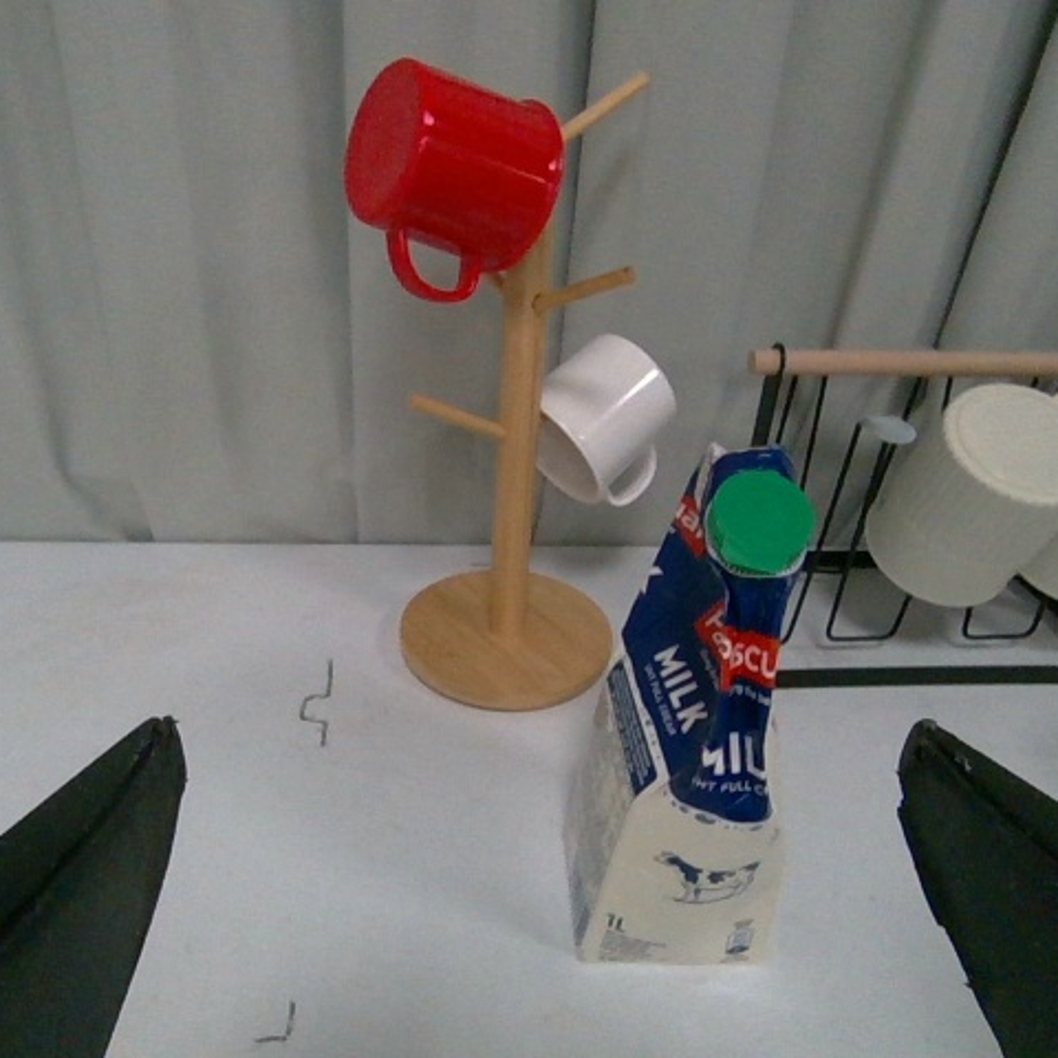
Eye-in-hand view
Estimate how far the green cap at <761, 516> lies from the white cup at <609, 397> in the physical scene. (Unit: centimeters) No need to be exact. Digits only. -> 21
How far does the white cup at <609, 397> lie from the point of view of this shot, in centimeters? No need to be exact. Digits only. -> 46
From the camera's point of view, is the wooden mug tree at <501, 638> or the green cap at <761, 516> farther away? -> wooden mug tree
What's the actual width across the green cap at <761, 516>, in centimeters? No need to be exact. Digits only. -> 3
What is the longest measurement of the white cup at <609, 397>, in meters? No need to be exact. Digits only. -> 0.09
